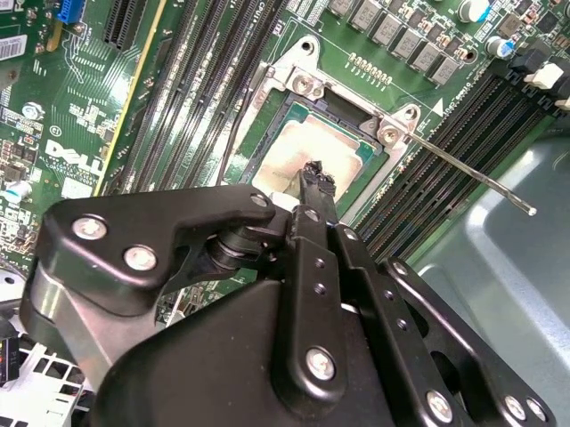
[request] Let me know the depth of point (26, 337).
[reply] That's 24.2 centimetres.
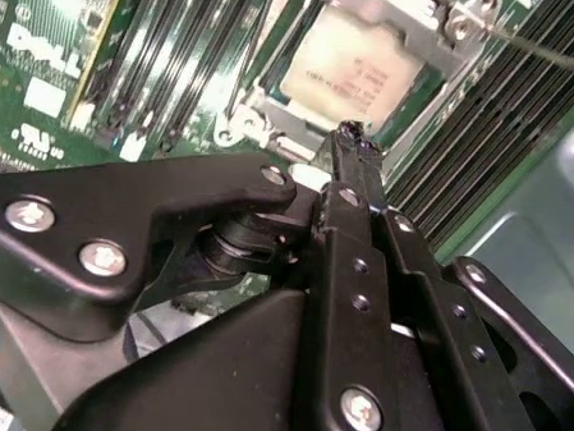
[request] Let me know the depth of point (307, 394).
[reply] That's 6.6 centimetres.
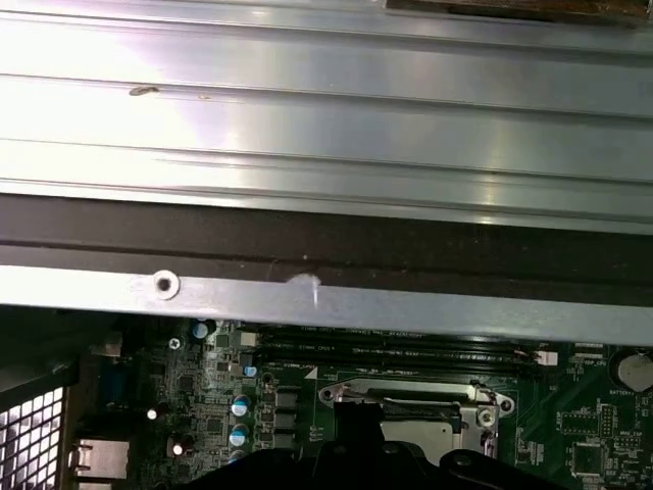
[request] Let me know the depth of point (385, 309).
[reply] That's 6.7 centimetres.
